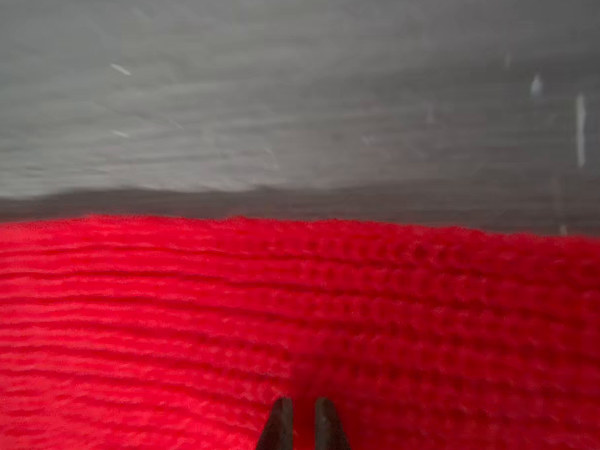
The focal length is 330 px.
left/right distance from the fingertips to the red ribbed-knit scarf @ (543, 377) Looks like 5.6 centimeters right.
